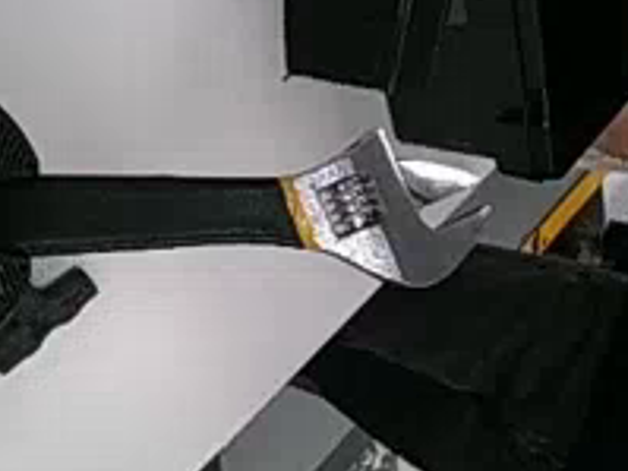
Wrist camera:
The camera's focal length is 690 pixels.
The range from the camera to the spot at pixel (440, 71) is 52 centimeters.
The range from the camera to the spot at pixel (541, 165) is 51 centimeters.
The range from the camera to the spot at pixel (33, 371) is 39 centimeters.
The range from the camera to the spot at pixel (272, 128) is 50 centimeters.
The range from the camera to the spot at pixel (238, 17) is 45 centimeters.
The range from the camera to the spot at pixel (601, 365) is 75 centimeters.
